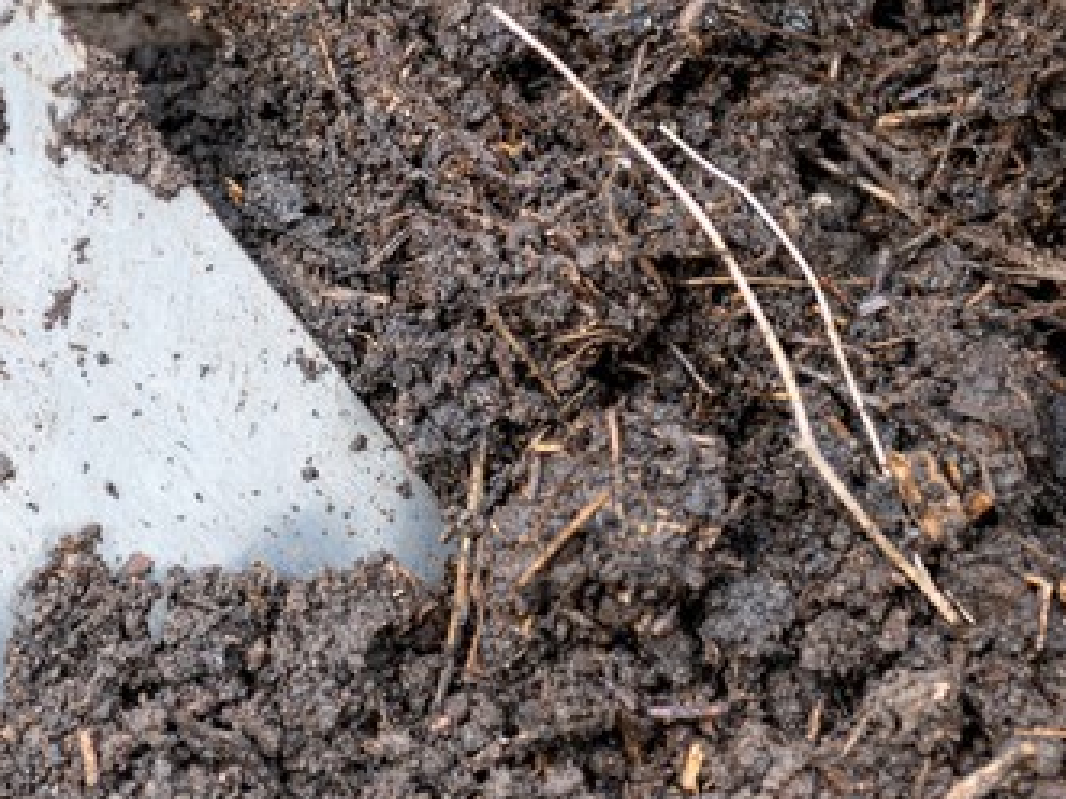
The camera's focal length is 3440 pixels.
| longest side of the root fragment @ (x=761, y=327) | 14.6 centimeters |
